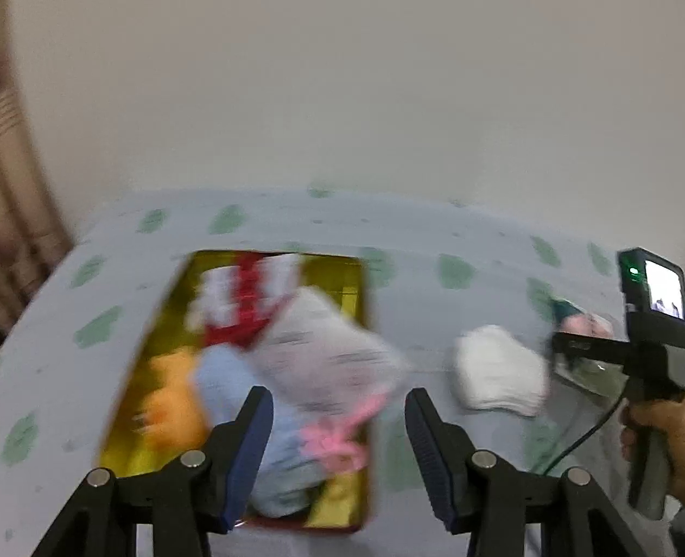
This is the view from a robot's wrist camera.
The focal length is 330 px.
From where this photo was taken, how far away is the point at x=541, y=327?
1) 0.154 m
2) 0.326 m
2) 0.326 m
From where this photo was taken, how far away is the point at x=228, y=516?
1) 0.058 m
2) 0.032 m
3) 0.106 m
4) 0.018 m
1) 0.058 m
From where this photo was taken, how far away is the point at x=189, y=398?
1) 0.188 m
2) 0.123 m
1) 0.188 m
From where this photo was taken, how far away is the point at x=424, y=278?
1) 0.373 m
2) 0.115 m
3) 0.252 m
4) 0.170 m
1) 0.373 m
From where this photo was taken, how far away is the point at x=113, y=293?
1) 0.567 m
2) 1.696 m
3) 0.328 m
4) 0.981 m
3) 0.328 m
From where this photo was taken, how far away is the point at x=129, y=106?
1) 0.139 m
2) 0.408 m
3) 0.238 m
2) 0.408 m
